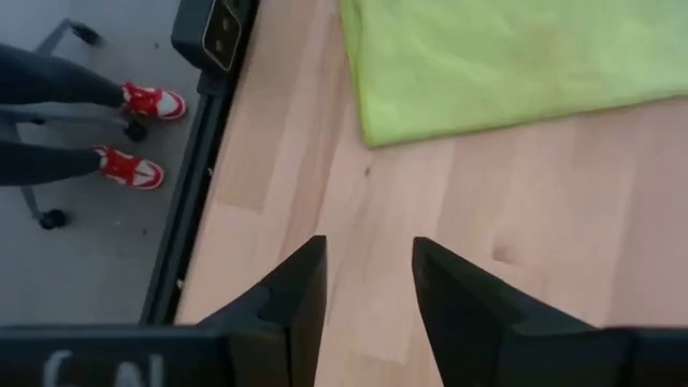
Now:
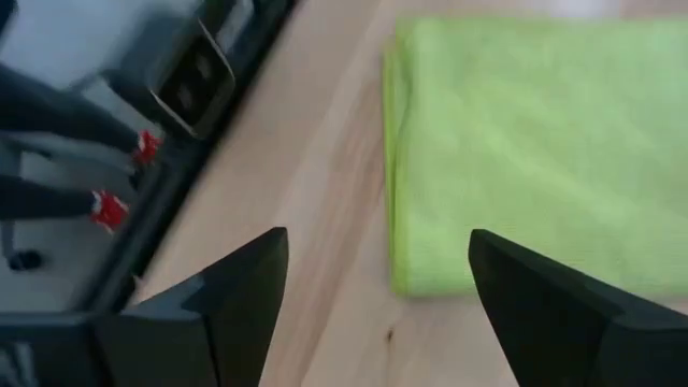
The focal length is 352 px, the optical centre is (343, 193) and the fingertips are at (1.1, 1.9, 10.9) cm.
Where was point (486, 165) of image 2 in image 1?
[413, 61]
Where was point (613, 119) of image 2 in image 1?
[492, 18]
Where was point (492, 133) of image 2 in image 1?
[415, 39]
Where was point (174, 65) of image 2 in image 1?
[208, 24]
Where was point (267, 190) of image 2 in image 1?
[279, 101]
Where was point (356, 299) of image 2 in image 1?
[345, 155]
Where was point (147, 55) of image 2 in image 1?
[195, 23]
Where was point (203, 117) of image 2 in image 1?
[231, 57]
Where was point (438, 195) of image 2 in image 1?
[385, 85]
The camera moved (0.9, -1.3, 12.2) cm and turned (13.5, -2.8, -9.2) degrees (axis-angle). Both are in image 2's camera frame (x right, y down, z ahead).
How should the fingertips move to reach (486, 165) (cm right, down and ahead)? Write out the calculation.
In image 1: (413, 61)
Lens distortion: small
Without the rotation = (413, 61) rotated by (-13.5, 2.8, 9.2) degrees = (440, 162)
Shift in x = 440 − 486 = -46 px
Pixels from centre = 440 − 343 = 97 px
Depth = (focal length × move right − pixels from centre × move ahead) / shift = (352 × 0.9 − 97 × 12.2) / (-46) = (316.8 − 1183.4) / (-46) = -866.6 / (-46) = 18.8 cm
Right of the camera = (x − centre x) × depth / focal length = (486 − 343) × 18.8 / 352 = 7.6 cm
Down from the camera = (y − centre y) × depth / focal length = (165 − 193) × 18.8 / 352 = -1.5 cm
From the fingertips = (right, down, depth) − fingertips = (7.6, -1.5, 18.8) − (1.1, 1.9, 10.9) = (6.5, -3.4, 7.9) cm
Between the fingers? no
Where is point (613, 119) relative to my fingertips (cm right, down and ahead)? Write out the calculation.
In image 1: (492, 18)
Lens distortion: small
Without the rotation = (492, 18) rotated by (-13.5, 2.8, 9.2) degrees = (519, 134)
Shift in x = 519 − 613 = -94 px
Pixels from centre = 519 − 343 = 176 px
Depth = (focal length × move right − pixels from centre × move ahead) / shift = (352 × 0.9 − 176 × 12.2) / (-94) = (316.8 − 2147.2) / (-94) = -1830.4 / (-94) = 19.5 cm
Right of the camera ≈ 15.2 cm
Down from the camera ≈ -4.2 cm
From the fingertips = (right, down, depth) − fingertips = (15.2, -4.2, 19.5) − (1.1, 1.9, 10.9) = (14.1, -6.1, 8.6) cm
Between the fingers? no
